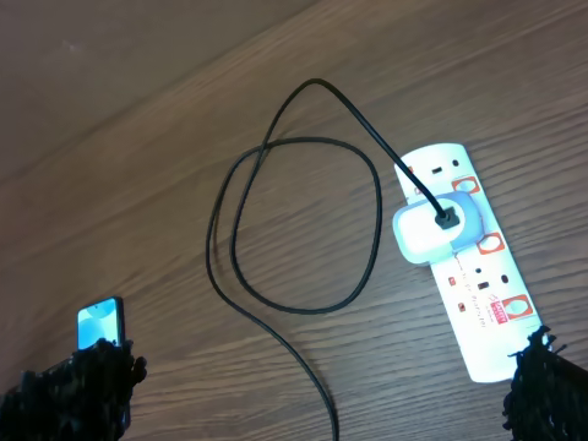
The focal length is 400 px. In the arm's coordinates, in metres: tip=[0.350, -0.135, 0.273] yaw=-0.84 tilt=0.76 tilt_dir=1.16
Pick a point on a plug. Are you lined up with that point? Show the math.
Plug: at (435, 229)
Going straight down, the gripper lands at: (446, 333)
Offset right in the image ≈ 0.003 m
Offset up in the image ≈ 0.081 m
Image right, in the arm's axes = (cos(yaw), sin(yaw)) = (cos(-0.84), sin(-0.84)) = (0.667, -0.745)
Image up, in the arm's axes = (-sin(yaw), cos(yaw)) = (0.745, 0.667)
Move = offset right × image right + offset up × image up = 0.003 × (0.667, -0.745) + 0.081 × (0.745, 0.667) = (0.062, 0.052) m
Goal = tip + move = (0.350, -0.135) + (0.062, 0.052) = (0.412, -0.083) m
Distance to move = √(0.062² + 0.052²) = 0.081 m
Lined up (within 0.02 m)? 0.081 ≥ 0.02, so no
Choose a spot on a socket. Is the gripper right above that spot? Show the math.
Socket: at (480, 304)
Going straight down, the gripper lands at: (446, 333)
Offset right in the image ≈ 0.031 m
Offset up in the image ≈ 0.023 m
Image right, in the arm's axes = (cos(yaw), sin(yaw)) = (cos(-0.84), sin(-0.84)) = (0.667, -0.745)
Image up, in the arm's axes = (-sin(yaw), cos(yaw)) = (0.745, 0.667)
Move = offset right × image right + offset up × image up = 0.031 × (0.667, -0.745) + 0.023 × (0.745, 0.667) = (0.038, -0.008) m
Goal = tip + move = (0.350, -0.135) + (0.038, -0.008) = (0.388, -0.143) m
Distance to move = √(0.038² + (-0.008)²) = 0.039 m
Lined up (within 0.02 m)? 0.039 ≥ 0.02, so no
